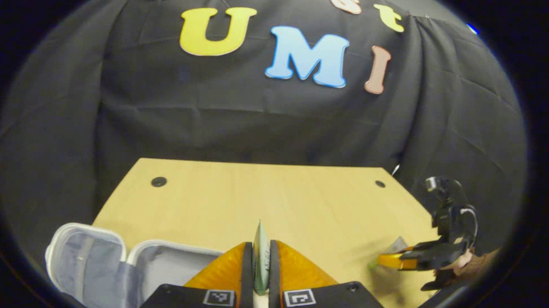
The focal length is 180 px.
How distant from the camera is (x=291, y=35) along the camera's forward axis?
71.3 cm

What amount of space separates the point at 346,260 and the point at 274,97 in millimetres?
820

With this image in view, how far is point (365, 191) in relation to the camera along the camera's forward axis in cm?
70.6

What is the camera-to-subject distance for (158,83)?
0.710 m

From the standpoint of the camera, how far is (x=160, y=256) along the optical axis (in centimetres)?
25.5

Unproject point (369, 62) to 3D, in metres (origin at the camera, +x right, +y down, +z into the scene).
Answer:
(0.567, -0.612, 0.808)

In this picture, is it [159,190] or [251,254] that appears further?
[159,190]

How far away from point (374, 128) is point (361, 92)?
275mm

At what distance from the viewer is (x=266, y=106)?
860mm

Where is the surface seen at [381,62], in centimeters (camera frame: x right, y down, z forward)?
(66.3, -63.8, 80.8)

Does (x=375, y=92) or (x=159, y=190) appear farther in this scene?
(x=375, y=92)

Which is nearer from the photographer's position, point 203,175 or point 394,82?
point 203,175

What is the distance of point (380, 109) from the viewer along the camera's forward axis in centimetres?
95.5

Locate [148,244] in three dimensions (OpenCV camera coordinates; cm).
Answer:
(-25.0, 20.5, 24.8)

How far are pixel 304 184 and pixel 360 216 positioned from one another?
26.0 cm

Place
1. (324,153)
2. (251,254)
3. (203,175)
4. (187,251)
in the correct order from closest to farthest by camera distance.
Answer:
(251,254) → (187,251) → (203,175) → (324,153)

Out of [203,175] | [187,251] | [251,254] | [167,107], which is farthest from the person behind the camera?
[167,107]

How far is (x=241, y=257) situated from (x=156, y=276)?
309 mm

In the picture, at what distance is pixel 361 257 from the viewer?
378 millimetres

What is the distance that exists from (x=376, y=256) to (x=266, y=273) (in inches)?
19.95

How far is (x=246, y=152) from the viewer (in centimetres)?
93.5

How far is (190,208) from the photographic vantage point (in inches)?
17.35

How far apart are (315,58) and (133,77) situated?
3.203 feet
